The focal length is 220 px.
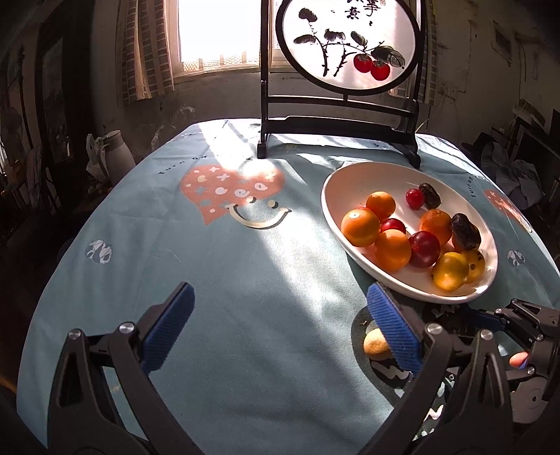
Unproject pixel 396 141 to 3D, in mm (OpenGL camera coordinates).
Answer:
(279, 193, -437)

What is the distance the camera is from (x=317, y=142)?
1.501 ft

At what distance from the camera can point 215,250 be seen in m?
0.22

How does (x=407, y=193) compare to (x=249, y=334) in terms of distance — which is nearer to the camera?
(x=249, y=334)

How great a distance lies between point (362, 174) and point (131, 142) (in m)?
1.31

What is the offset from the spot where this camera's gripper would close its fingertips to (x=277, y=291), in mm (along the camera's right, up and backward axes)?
(-2, -27, -54)

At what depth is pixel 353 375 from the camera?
0.416ft

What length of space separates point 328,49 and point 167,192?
407mm

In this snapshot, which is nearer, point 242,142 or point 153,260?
point 153,260

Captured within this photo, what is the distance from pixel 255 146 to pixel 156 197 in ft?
0.80

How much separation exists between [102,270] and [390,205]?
0.34 meters

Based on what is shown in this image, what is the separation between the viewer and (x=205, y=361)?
0.436 feet

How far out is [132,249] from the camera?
205 millimetres

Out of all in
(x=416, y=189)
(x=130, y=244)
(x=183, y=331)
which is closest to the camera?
(x=183, y=331)

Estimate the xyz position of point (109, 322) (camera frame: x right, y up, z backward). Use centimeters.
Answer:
(-16.3, -9.6, -14.0)

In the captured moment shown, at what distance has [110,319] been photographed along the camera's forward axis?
0.467ft

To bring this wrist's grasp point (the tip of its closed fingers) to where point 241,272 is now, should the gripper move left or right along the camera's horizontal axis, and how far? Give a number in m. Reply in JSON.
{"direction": "left", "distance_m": 0.036}

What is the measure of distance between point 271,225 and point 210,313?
122mm

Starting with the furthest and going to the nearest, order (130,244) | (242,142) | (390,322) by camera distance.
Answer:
(242,142) > (130,244) > (390,322)

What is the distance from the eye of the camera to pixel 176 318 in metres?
0.09

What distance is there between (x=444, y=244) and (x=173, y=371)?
0.31 m

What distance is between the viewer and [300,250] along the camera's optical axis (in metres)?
0.22

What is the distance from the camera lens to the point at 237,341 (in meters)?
0.15

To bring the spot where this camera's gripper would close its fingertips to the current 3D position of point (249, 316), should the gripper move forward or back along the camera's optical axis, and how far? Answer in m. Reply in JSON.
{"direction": "forward", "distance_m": 0.034}

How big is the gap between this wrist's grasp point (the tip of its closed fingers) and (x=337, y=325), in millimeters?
76

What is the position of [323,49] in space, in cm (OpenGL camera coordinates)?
(8.8, 35.2, -33.0)
